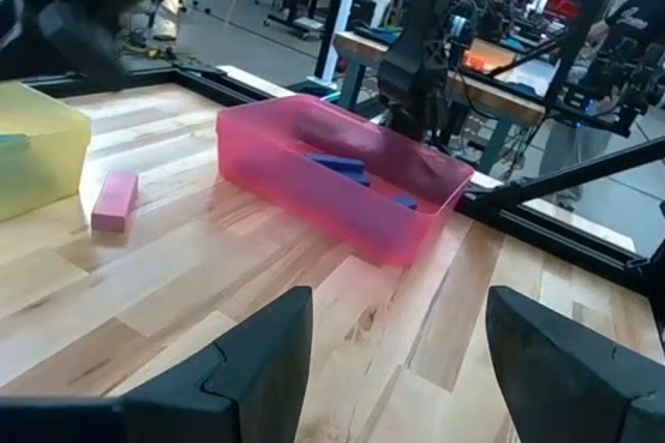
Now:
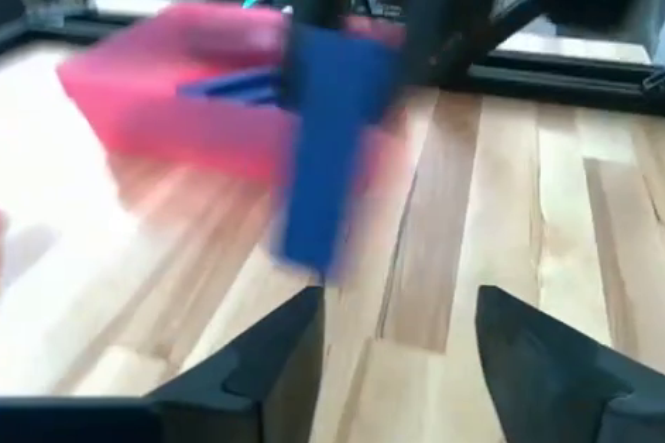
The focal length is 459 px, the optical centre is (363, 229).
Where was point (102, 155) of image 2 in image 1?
[217, 181]
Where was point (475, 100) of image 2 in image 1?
[499, 235]
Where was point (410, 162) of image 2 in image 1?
[444, 262]
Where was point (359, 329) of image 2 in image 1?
[393, 358]
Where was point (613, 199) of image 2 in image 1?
hidden
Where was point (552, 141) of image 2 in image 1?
[552, 282]
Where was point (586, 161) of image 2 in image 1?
[574, 303]
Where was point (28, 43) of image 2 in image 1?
[168, 83]
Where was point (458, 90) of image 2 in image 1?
[487, 224]
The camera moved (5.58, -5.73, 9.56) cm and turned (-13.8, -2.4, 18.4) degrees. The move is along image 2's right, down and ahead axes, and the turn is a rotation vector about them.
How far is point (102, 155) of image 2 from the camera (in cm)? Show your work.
Match in image 1: (217, 181)
Lens distortion: small
Without the rotation = (217, 181) rotated by (13.8, 2.4, -18.4) degrees = (206, 116)
Parallax in x = 206 - 102 = 104 px
Pixels from centre = 206 - 363 = -157 px
Depth = (focal length · move right - pixels from centre · move ahead) / parallax = (459 · 5.58 - (-157) · 9.56) / 104 = (2561.22 - (-1500.92)) / 104 = 4062.14 / 104 = 39.1 cm
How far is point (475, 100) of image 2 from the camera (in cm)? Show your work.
Match in image 1: (499, 235)
Lens distortion: small
Without the rotation = (499, 235) rotated by (13.8, 2.4, -18.4) degrees = (502, 74)
Parallax in x = 502 - 475 = 27 px
Pixels from centre = 502 - 363 = 139 px
Depth = (focal length · move right - pixels from centre · move ahead) / parallax = (459 · 5.58 - 139 · 9.56) / 27 = (2561.22 - 1328.84) / 27 = 1232.38 / 27 = 45.6 cm
